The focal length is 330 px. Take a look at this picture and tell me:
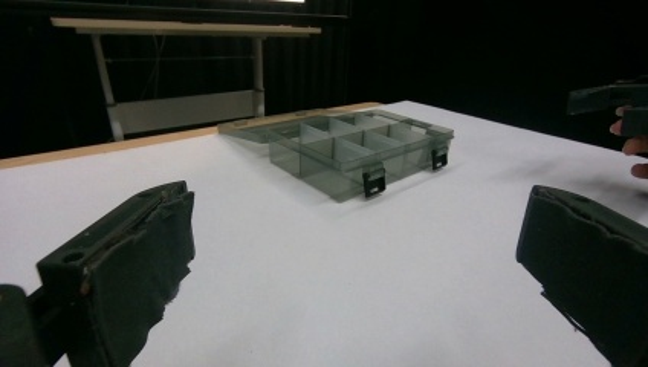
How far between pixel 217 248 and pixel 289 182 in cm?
12.3

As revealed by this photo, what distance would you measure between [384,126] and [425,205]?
14.2cm

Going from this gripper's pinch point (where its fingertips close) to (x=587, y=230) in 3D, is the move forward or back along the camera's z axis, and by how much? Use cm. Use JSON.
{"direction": "back", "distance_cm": 3.8}

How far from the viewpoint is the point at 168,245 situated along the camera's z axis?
7.3 cm

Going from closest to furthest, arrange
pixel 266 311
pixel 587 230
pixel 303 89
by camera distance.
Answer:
pixel 587 230 → pixel 266 311 → pixel 303 89

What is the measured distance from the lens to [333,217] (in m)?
0.297

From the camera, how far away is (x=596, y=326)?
2.91 inches

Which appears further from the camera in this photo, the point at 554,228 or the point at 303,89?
the point at 303,89

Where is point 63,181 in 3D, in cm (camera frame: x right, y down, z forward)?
(-26.7, -0.3, 33.7)

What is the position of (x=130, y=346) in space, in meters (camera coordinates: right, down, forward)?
(-0.036, 0.030, 0.061)

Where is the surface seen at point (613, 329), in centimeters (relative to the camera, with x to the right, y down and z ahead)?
(6.1, 3.1, 7.0)

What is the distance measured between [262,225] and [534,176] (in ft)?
1.094

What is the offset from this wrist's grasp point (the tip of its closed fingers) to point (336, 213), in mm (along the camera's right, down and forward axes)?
(2, 20, 191)

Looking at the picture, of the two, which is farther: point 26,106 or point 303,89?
point 303,89

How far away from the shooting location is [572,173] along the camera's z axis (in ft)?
1.356

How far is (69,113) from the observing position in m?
1.578

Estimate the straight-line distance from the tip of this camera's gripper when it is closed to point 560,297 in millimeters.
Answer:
62

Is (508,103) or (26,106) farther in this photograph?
(26,106)

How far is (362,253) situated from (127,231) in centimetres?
20.9

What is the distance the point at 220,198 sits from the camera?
32.0 centimetres

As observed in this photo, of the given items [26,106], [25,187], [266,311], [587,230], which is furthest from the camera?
[26,106]

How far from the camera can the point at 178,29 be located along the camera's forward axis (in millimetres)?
1127

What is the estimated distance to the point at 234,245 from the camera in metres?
0.256

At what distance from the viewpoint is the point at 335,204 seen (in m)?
0.320

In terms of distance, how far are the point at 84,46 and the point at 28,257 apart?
5.585ft

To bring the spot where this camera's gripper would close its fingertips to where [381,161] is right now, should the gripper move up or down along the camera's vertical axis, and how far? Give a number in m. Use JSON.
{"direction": "up", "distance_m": 0.030}

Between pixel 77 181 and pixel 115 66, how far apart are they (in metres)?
1.602
